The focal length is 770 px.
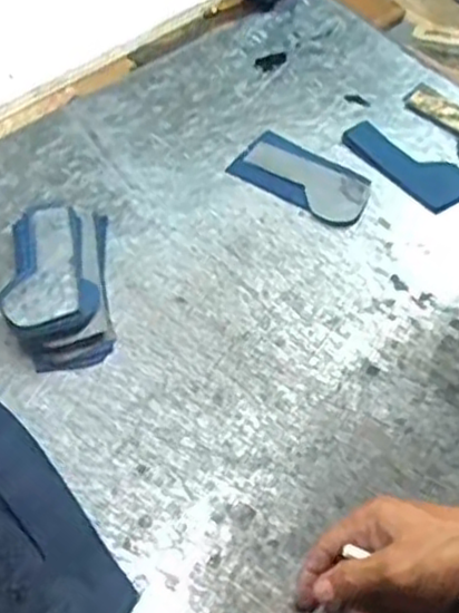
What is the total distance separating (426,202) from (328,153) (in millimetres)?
109

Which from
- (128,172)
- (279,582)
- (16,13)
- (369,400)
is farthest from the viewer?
(16,13)

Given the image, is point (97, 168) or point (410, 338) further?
point (97, 168)

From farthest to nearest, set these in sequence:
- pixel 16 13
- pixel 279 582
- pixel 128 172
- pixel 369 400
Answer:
pixel 16 13 > pixel 128 172 > pixel 369 400 > pixel 279 582

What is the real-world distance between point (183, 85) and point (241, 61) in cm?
7.6

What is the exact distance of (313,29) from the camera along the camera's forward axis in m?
0.872

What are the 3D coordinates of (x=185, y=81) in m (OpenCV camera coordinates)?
(-0.047, -0.240, 0.822)

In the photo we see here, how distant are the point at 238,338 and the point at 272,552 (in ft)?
0.585

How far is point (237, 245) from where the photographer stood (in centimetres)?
69.3

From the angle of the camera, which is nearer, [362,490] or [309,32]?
[362,490]

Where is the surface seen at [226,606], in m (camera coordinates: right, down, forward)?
(-0.002, 0.203, 0.517)

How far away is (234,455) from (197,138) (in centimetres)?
34.7

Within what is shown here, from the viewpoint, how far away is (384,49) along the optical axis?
0.845 meters

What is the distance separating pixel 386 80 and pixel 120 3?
0.313 meters

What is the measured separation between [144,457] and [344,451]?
5.97 inches

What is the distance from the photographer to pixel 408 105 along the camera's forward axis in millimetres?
787

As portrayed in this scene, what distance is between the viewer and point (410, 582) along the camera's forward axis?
451 millimetres

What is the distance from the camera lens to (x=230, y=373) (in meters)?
0.617

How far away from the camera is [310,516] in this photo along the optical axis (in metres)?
0.549

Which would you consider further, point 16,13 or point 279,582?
point 16,13

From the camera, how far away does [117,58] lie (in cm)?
85.8

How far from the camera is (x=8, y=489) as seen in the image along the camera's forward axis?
52.9cm

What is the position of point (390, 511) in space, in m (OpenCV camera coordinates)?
(0.102, 0.130, 0.482)
